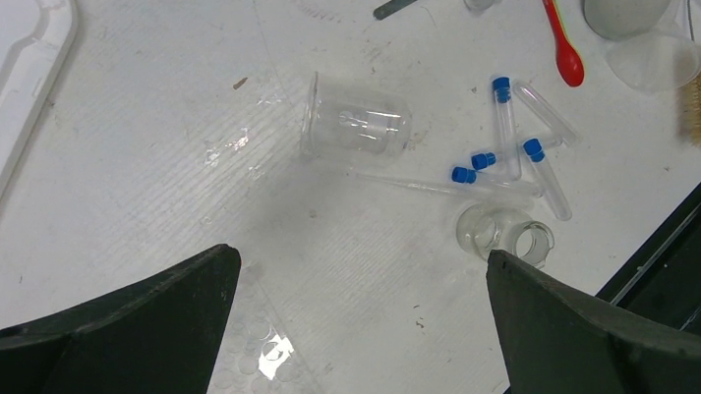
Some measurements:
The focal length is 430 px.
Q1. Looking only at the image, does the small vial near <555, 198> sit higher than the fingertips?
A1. Yes.

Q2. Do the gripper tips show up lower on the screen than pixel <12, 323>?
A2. No.

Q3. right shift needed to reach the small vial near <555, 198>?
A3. Yes.

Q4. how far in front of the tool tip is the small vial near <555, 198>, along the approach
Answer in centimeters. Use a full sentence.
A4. The fingertips would come level with the small vial near <555, 198> after a forward move of 16.5 centimeters.

